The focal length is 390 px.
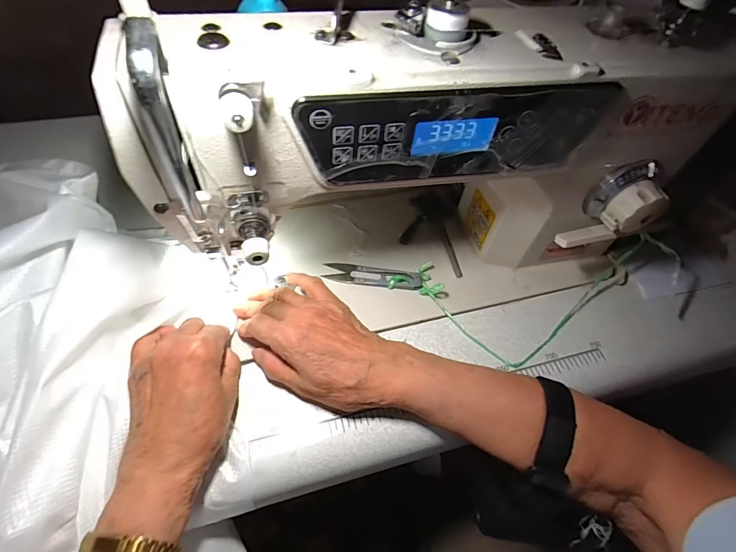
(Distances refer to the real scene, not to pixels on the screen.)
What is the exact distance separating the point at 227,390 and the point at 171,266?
13.2 centimetres

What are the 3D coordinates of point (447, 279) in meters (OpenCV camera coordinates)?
(0.081, 0.004, 0.401)

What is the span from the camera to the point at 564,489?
28.1 centimetres

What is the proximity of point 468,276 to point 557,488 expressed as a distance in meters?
0.199

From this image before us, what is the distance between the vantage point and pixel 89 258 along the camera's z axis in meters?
0.288

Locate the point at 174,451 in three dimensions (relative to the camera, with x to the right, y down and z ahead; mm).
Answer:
(-122, 111, 246)

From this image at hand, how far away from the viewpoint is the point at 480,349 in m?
0.357

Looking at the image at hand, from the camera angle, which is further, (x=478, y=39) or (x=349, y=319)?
(x=349, y=319)

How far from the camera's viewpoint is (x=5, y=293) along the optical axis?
29.1 cm

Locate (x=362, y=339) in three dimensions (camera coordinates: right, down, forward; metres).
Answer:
(-0.005, 0.050, 0.310)

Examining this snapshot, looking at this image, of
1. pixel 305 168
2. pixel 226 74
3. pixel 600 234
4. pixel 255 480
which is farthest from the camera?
pixel 600 234

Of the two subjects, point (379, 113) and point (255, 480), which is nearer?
point (379, 113)

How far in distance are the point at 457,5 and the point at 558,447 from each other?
0.977 feet

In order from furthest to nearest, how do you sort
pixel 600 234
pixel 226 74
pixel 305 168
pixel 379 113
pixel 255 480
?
1. pixel 600 234
2. pixel 255 480
3. pixel 305 168
4. pixel 379 113
5. pixel 226 74

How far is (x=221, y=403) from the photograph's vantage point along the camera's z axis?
0.891 ft

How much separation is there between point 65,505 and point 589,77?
41.8cm

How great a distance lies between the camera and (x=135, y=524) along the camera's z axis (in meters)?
0.223

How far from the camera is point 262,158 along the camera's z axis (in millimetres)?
236

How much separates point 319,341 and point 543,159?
0.697 feet

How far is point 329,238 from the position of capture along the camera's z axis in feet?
1.394

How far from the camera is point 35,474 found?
233 millimetres

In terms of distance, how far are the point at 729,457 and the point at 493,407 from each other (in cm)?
47.0

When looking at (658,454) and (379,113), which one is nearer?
(379,113)
